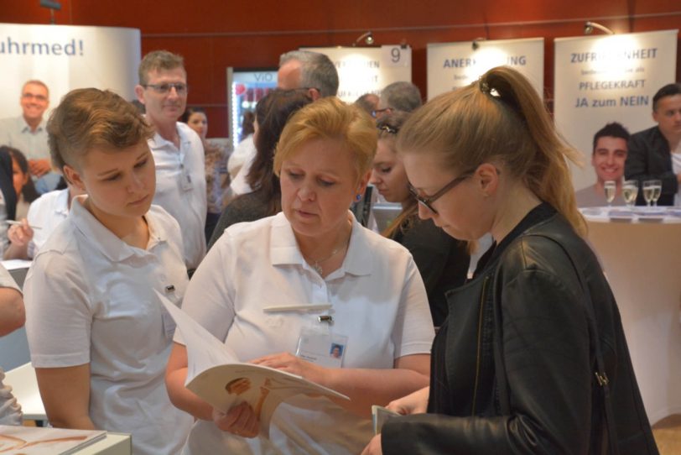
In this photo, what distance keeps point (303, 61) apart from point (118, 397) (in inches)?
92.2

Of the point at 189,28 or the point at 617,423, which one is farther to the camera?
the point at 189,28

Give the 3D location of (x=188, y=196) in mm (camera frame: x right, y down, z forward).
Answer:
(-838, -169, 4254)

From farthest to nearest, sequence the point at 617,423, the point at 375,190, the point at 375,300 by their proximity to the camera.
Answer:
the point at 375,190 → the point at 375,300 → the point at 617,423

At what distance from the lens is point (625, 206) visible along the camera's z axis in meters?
5.16

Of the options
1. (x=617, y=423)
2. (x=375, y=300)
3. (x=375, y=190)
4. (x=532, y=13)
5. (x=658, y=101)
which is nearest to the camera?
(x=617, y=423)

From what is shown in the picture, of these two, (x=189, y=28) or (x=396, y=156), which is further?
(x=189, y=28)

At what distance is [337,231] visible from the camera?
6.21 ft

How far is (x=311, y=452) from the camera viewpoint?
180 centimetres

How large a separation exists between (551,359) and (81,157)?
49.2 inches

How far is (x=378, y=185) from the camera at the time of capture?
8.90 feet

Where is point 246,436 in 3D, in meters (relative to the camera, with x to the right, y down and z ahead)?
(-0.21, 0.45, 1.69)

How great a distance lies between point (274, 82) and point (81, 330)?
8.44m

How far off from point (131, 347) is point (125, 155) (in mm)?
476

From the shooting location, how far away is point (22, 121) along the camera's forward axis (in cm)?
599

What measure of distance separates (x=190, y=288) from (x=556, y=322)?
0.93 meters

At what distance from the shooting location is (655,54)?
859 centimetres

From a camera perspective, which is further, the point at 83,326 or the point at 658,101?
the point at 658,101

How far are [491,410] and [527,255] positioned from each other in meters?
0.26

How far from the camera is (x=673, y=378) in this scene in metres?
4.61

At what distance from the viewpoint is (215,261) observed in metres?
1.79

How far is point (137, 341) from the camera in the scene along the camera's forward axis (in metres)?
1.92

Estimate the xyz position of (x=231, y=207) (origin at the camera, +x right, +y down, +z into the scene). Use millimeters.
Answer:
(-356, -65, 2533)
